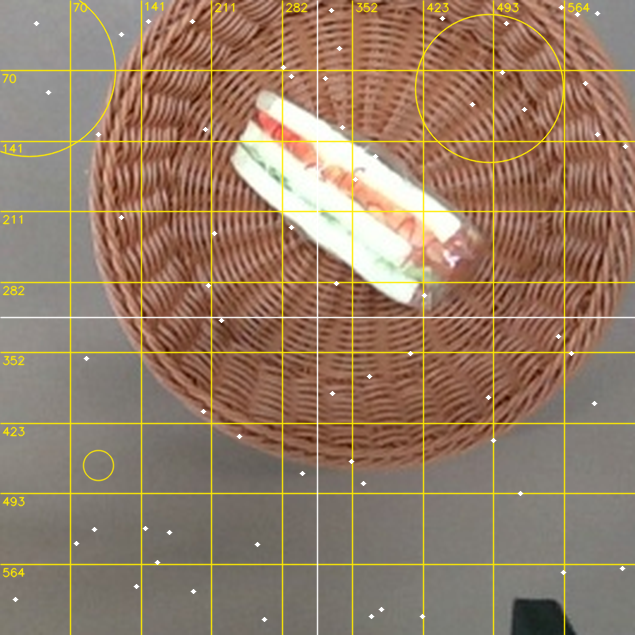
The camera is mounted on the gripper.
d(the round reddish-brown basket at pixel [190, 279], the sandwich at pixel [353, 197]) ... 13.7 cm.
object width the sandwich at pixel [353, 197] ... 5.1 cm.
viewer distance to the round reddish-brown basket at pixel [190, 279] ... 54.8 cm.
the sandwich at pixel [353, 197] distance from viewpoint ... 45.2 cm.
